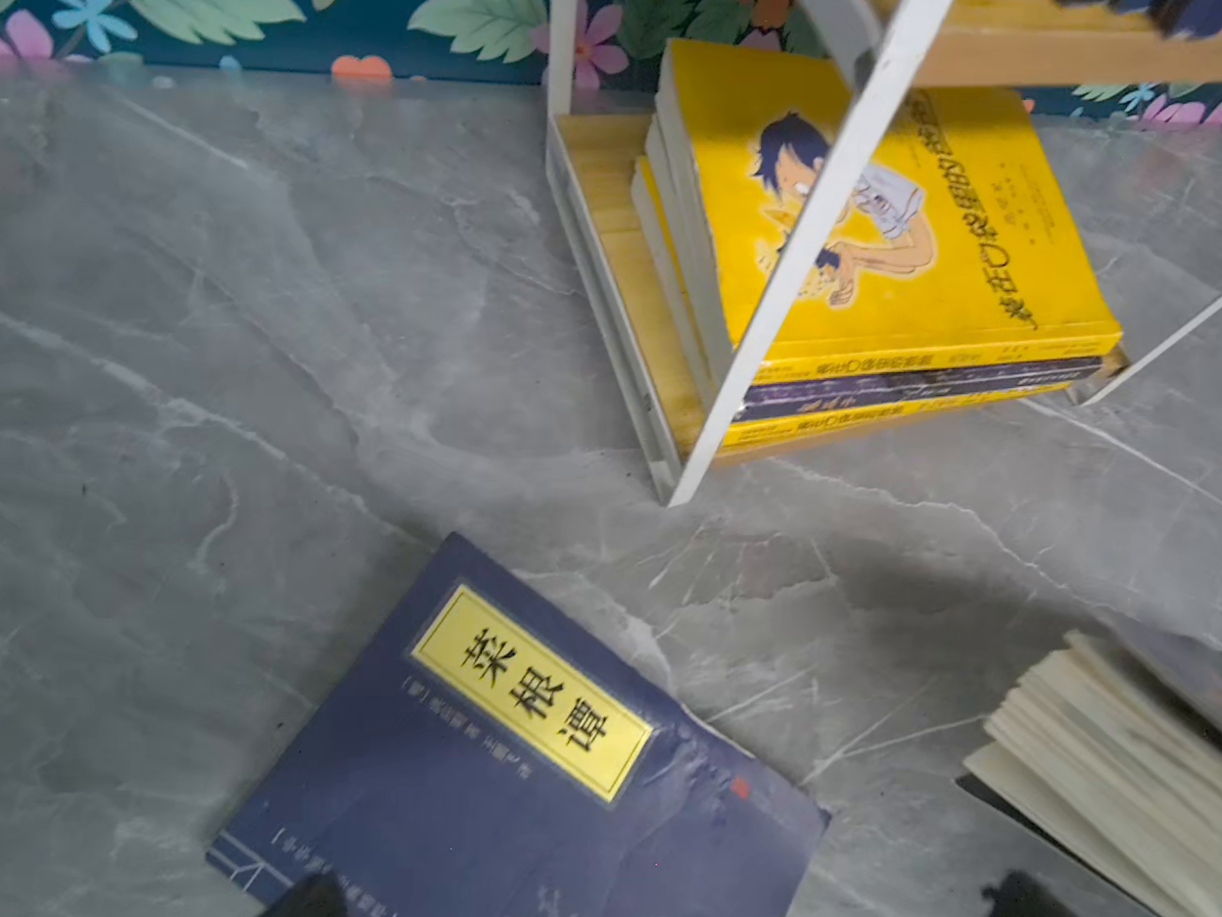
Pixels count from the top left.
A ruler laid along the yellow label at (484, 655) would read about 0.09 m.
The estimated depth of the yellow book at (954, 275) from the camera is 0.31 m.
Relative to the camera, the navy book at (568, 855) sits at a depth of 0.24 m.
